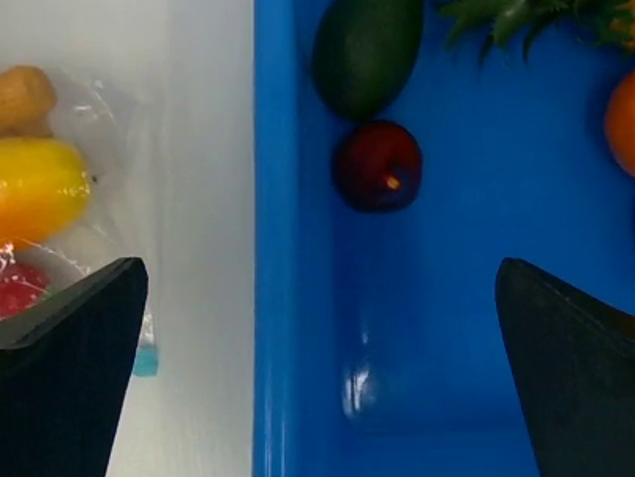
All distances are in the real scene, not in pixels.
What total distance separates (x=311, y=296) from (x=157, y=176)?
0.400 ft

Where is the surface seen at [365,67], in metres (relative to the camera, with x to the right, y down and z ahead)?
(0.026, -0.093, 0.329)

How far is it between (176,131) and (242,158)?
44 mm

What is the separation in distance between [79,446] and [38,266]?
26.2 centimetres

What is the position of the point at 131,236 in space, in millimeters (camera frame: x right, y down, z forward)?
(-110, -2, 370)

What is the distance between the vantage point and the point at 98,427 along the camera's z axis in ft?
0.405

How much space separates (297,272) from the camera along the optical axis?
24.9 cm

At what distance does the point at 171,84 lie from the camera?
14.98 inches

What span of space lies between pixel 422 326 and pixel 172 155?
0.594 feet

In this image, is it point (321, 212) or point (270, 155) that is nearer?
point (270, 155)

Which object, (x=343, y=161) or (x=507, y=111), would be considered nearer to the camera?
(x=343, y=161)

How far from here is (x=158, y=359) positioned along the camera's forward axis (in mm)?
363

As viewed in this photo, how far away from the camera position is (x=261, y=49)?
256 mm

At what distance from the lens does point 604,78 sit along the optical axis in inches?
14.99

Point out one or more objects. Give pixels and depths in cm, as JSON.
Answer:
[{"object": "blue tray", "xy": [272, 441], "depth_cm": 23.9}, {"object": "dark green avocado", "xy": [370, 30], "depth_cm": 32.4}]

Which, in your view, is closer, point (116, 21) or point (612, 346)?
point (612, 346)

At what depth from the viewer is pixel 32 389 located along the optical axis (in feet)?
0.315

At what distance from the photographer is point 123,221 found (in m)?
0.371
